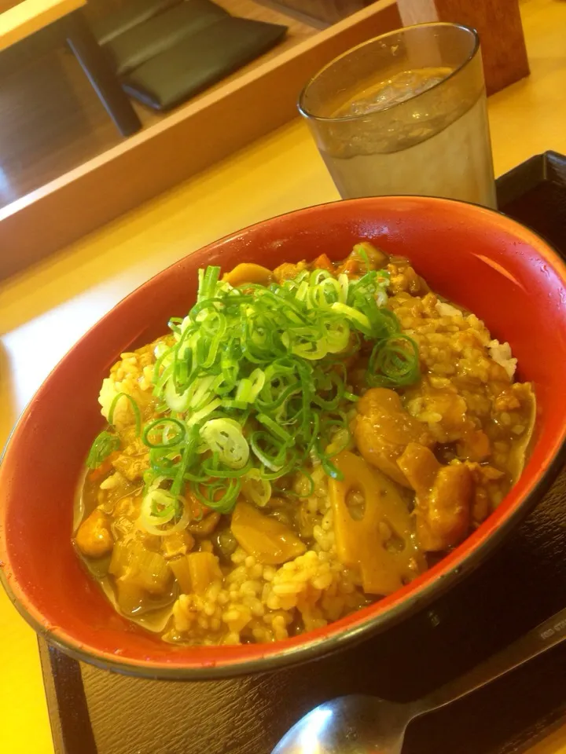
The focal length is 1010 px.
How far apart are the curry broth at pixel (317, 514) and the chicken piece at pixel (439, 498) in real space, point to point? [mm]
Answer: approx 40 mm
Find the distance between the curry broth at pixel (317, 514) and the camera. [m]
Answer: Around 0.314 m.
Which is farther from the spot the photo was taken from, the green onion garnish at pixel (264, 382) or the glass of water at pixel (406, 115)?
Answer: The glass of water.
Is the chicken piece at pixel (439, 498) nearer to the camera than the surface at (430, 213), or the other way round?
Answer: The chicken piece at pixel (439, 498), by the look of it.
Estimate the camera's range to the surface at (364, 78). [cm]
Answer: It's 42.4 cm away.
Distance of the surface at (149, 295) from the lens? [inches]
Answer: It's 15.5 in away.
